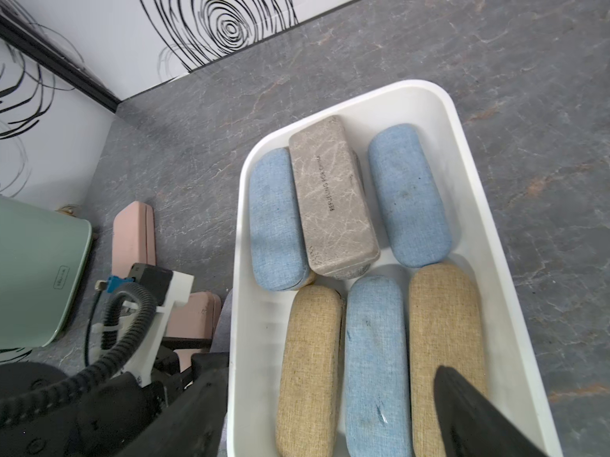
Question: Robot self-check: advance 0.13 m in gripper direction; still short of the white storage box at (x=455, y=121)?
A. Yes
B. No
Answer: A

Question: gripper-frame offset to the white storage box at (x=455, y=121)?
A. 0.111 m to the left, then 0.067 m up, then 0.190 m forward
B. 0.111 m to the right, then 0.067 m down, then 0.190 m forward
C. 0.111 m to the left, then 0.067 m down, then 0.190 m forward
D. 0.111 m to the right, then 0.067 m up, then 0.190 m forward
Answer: D

